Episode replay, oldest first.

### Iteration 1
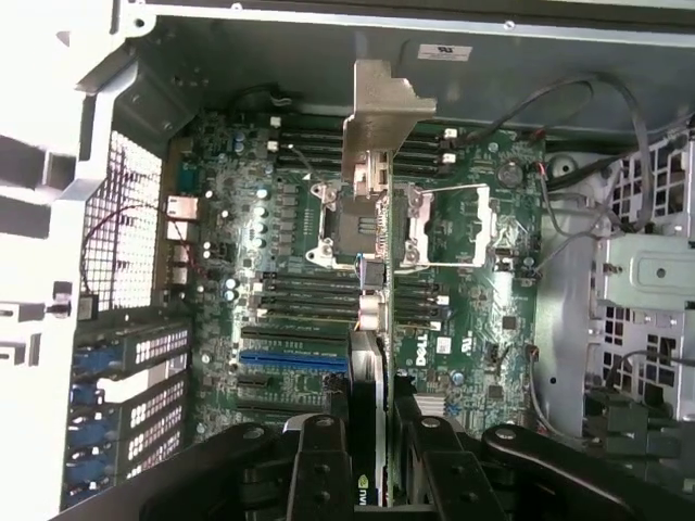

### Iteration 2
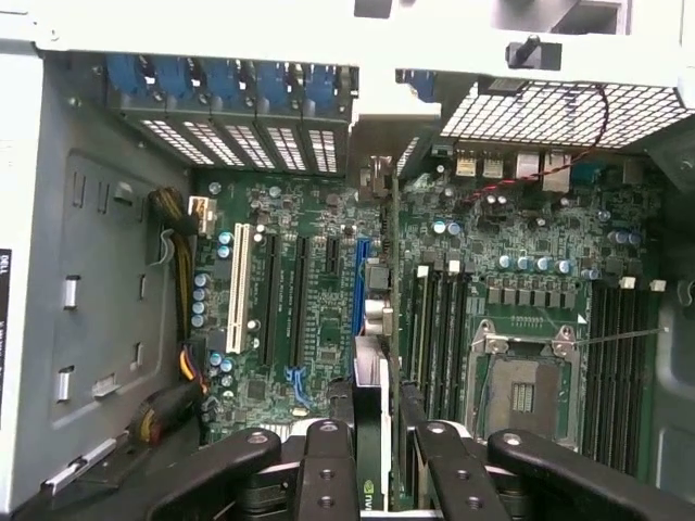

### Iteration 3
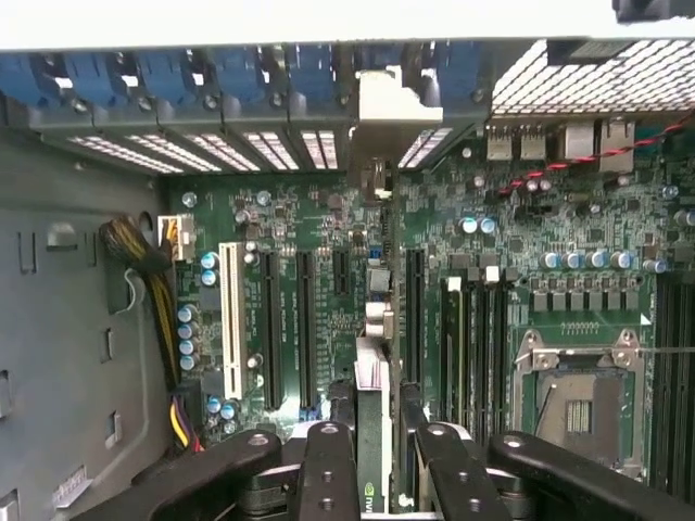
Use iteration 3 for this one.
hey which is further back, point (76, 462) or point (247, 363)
Measured from the camera, the farther of point (76, 462) and point (247, 363) is point (247, 363).

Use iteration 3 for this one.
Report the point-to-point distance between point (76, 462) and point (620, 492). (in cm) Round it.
The Euclidean distance from point (76, 462) to point (620, 492) measures 18 cm.

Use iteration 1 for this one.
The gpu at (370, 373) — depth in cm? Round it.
As far as I can tell, the gpu at (370, 373) is 14 cm from the camera.

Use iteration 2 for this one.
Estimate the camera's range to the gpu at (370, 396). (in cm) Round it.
As far as I can tell, the gpu at (370, 396) is 14 cm from the camera.

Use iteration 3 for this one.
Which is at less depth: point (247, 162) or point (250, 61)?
Of point (247, 162) and point (250, 61), the camera is closer to point (250, 61).

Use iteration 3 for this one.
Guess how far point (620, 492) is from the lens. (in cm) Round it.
Looking through the camera, point (620, 492) is about 8 cm away.

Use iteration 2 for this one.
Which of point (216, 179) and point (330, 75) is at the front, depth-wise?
Looking at point (216, 179) and point (330, 75), what sits nearer the lens is point (330, 75).

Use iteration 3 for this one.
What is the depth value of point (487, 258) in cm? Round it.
The depth of point (487, 258) is 24 cm.

